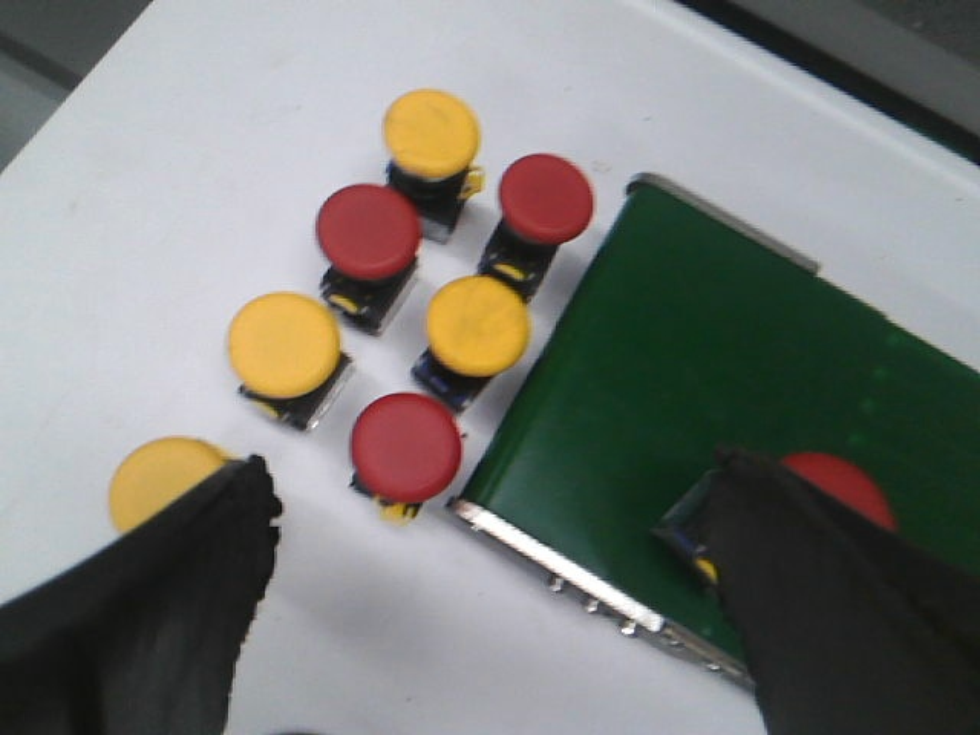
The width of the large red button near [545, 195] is 36 mm.
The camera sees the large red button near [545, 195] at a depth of 289 mm.
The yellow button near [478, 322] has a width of 37 mm.
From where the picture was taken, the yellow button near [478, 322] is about 269 mm away.
